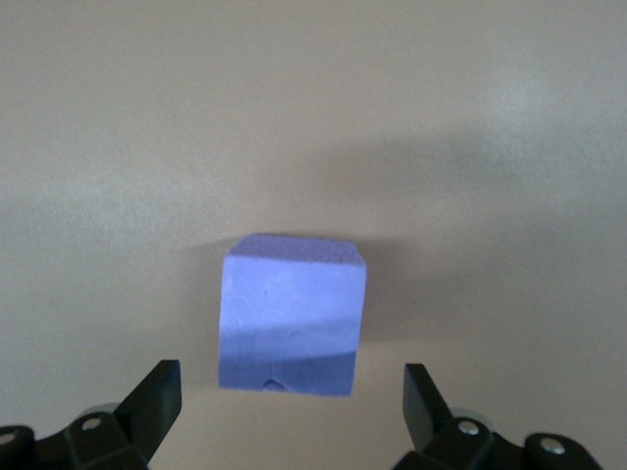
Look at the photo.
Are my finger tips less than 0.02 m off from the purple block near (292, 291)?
no

